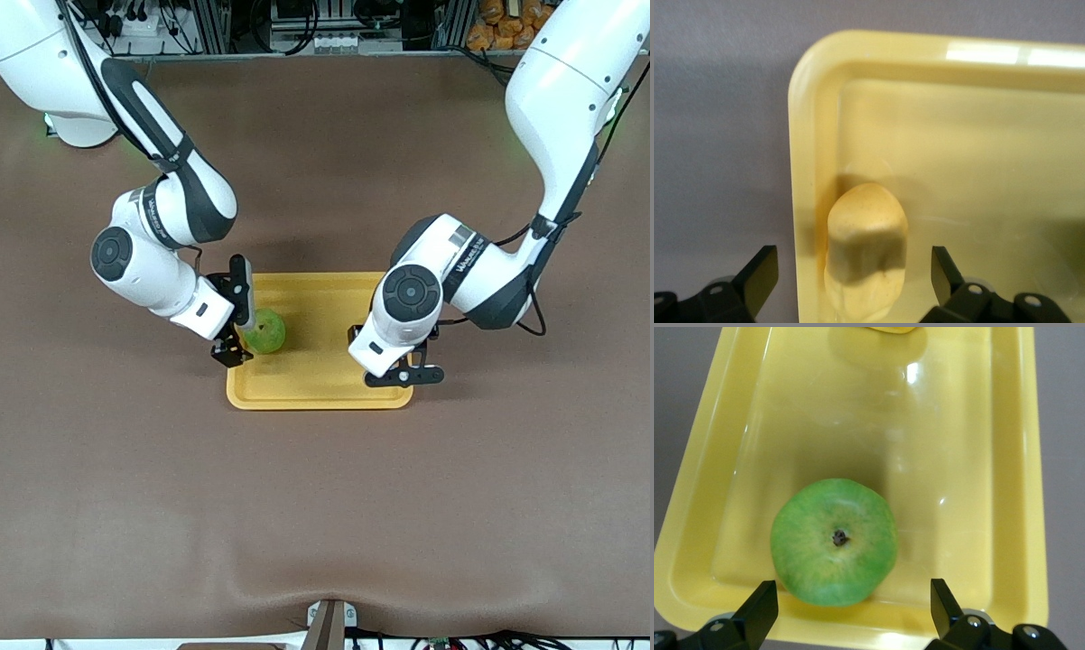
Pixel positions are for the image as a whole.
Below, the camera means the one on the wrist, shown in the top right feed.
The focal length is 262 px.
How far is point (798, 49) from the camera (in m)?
0.16
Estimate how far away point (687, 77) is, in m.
0.16
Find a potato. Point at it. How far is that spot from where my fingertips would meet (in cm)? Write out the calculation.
Where the fingertips would meet: pixel (854, 263), depth ≈ 16.4 cm
Potato: pixel (866, 248), depth ≈ 15.6 cm
Forward = object depth − fingertip depth = 15.6 − 16.4 = -0.8 cm
Right of the fingertips ≈ 0.7 cm
Down from the fingertips ≈ -1.2 cm
Distance = √(forward² + right² + down²) = √((-0.8)² + 0.7² + (-1.2)²) = 1.6 cm
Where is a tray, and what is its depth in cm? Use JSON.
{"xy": [815, 101], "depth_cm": 15.9}
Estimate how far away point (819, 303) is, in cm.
21.4
